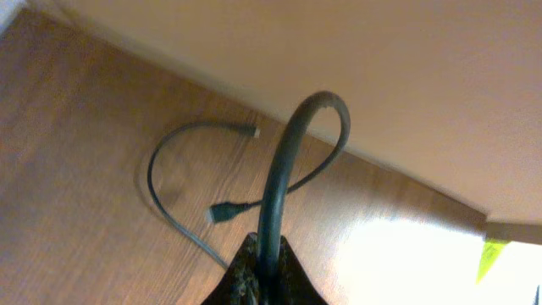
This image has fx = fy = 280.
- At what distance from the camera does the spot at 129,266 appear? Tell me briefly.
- About 363 mm.
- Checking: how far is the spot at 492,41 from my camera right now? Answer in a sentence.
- The spot at 492,41 sits about 167 mm away.
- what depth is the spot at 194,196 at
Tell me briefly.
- Approximately 389 mm.
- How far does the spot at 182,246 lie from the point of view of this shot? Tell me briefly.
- 374 mm, roughly.
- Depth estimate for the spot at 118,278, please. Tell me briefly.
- Around 359 mm.
